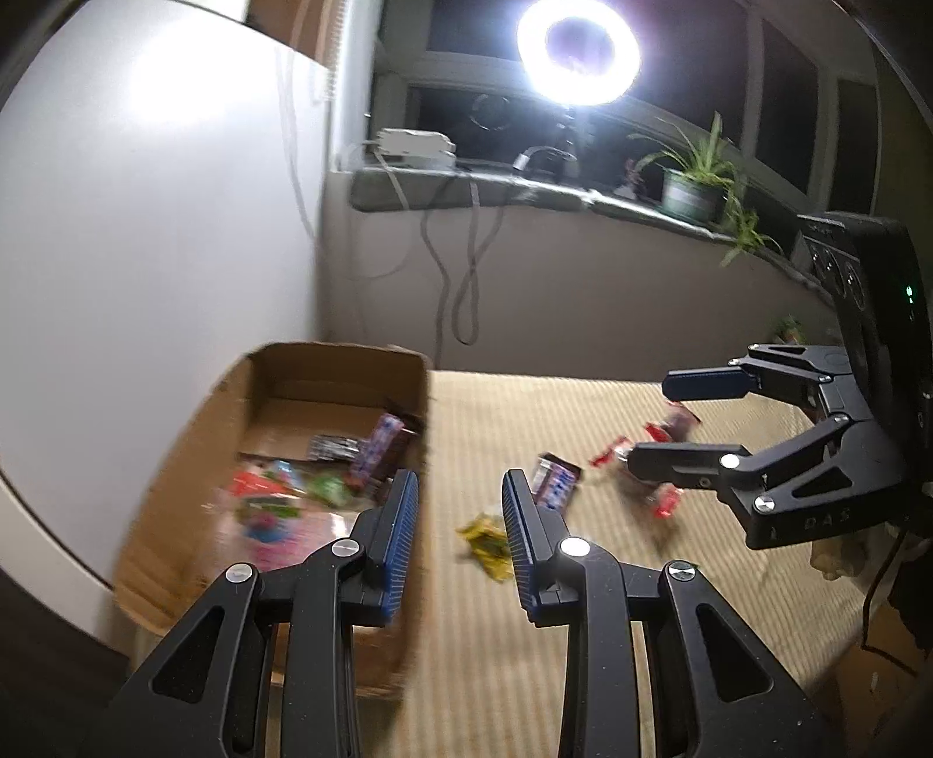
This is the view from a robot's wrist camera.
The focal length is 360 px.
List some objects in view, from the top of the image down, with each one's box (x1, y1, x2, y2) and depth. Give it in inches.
1. potted plant: [630, 112, 735, 223], 22.8 in
2. white power strip: [376, 128, 455, 170], 22.5 in
3. potted plant: [720, 192, 783, 267], 19.4 in
4. cardboard box: [115, 343, 427, 697], 12.8 in
5. green wrapped candy: [308, 473, 353, 509], 9.8 in
6. pink plastic package: [241, 511, 349, 571], 6.3 in
7. yellow candy wrapper: [457, 514, 513, 582], 9.1 in

